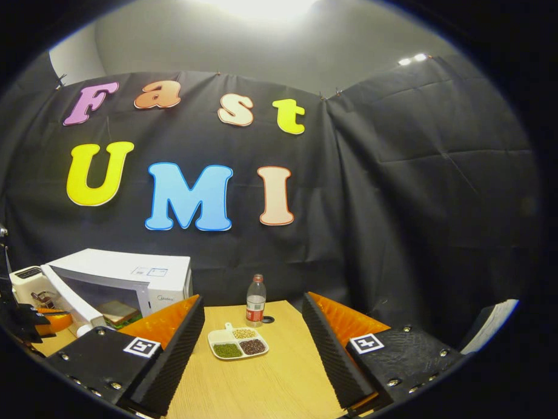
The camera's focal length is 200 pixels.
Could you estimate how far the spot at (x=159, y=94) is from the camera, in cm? Somewhere near 66.5 cm.
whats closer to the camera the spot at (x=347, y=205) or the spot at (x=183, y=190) I'd say the spot at (x=183, y=190).
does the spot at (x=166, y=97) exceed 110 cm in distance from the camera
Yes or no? no
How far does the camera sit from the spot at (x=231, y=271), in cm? That's 73.5 cm.
